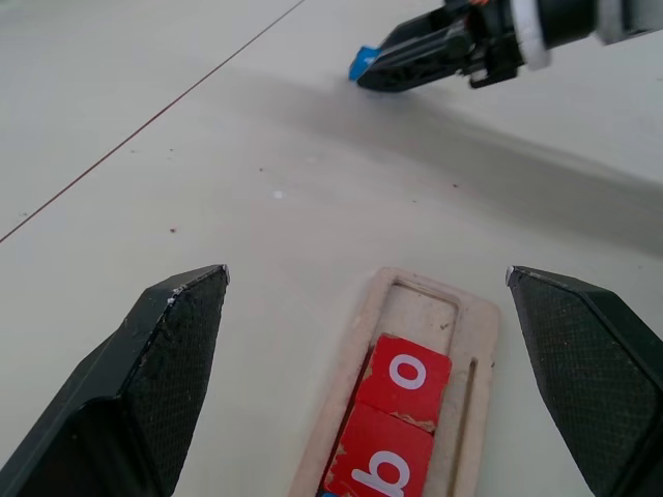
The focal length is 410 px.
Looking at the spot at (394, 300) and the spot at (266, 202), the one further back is the spot at (266, 202).
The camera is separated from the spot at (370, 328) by 7.0 inches.
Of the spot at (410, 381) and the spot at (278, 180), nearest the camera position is the spot at (410, 381).
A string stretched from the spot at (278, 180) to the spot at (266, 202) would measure 0.7 inches.
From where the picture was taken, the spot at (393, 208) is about 8.9 inches away.
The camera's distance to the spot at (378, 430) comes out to 5.7 inches.
